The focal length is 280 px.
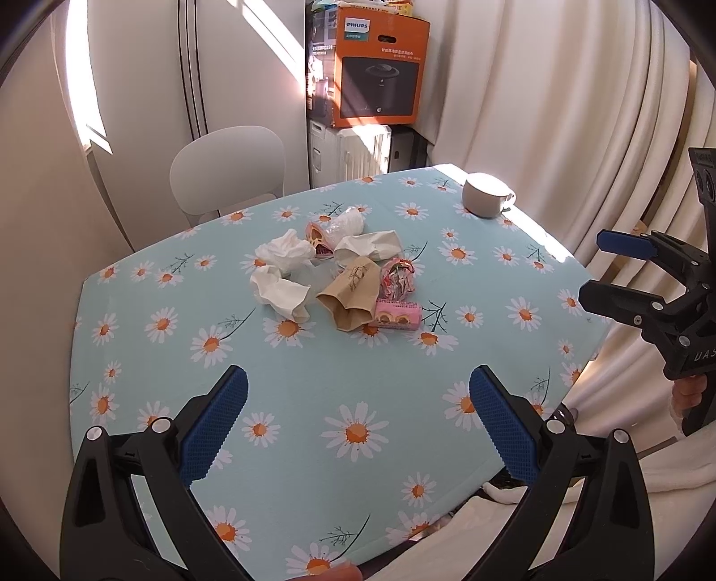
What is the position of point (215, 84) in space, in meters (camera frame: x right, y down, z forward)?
(-0.568, -0.826, 0.758)

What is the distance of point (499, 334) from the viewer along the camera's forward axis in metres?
0.347

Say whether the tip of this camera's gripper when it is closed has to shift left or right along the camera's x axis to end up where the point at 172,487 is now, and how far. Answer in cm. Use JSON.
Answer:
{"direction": "left", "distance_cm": 4.4}

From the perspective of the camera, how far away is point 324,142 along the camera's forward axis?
1096mm

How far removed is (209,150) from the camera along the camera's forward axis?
2.307 ft

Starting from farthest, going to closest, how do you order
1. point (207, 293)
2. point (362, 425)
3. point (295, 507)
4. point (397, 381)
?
point (207, 293)
point (397, 381)
point (362, 425)
point (295, 507)

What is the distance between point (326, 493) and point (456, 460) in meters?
0.138

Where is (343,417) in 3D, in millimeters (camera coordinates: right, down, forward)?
(-15, 135, 271)

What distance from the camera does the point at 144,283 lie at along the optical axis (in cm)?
37.4

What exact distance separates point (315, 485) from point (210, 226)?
0.479 metres

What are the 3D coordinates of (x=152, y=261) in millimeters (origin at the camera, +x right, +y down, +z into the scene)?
(-382, -56, 410)

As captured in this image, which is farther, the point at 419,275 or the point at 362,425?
the point at 419,275

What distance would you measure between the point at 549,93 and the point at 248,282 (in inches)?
39.91

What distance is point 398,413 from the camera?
0.276 metres

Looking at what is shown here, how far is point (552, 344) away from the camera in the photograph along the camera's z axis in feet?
1.098

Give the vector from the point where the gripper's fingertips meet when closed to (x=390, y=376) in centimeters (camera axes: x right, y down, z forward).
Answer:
(3.9, 6.4, 17.4)

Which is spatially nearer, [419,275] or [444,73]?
[419,275]

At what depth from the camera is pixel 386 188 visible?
0.587 metres

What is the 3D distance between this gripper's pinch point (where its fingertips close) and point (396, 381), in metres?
0.189

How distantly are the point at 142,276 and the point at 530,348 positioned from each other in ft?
2.116

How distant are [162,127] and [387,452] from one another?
1286 mm

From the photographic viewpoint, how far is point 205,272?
1.303 feet

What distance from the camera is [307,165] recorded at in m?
1.299

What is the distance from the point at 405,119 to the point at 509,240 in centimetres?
89.2

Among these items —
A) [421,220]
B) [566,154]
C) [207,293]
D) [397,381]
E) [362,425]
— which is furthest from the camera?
[566,154]

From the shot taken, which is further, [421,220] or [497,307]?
[421,220]

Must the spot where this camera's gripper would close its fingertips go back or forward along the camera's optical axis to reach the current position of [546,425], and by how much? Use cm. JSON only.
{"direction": "back", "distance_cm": 6.7}
